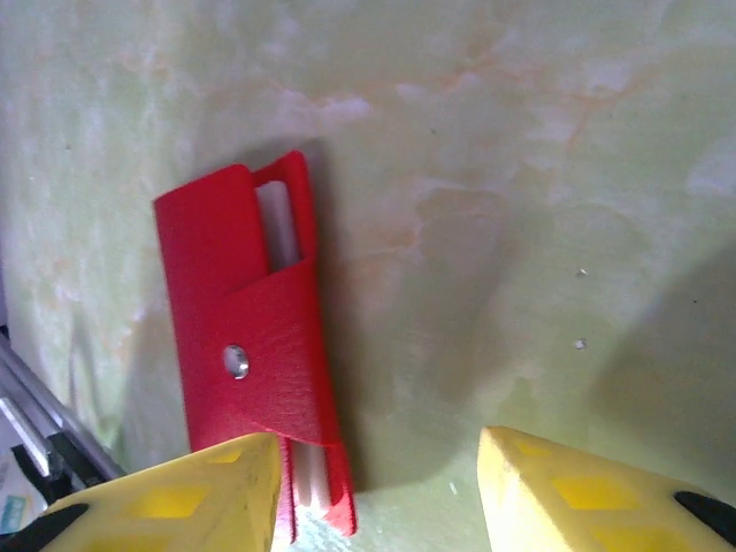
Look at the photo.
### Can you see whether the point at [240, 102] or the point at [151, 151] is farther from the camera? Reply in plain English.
Of the two, the point at [240, 102] and the point at [151, 151], the farther is the point at [151, 151].

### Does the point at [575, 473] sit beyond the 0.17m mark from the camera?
nope

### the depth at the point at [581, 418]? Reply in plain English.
Along the camera's viewing axis, the point at [581, 418] is 0.088m out.

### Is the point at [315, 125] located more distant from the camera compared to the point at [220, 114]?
nope

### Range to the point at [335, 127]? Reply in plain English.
The depth of the point at [335, 127] is 0.119m.

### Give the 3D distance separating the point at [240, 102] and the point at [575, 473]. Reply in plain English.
The direct distance between the point at [240, 102] and the point at [575, 473] works out to 0.135m.

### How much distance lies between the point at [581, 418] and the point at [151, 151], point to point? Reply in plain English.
A straight line from the point at [581, 418] to the point at [151, 151] would be 0.184m long.

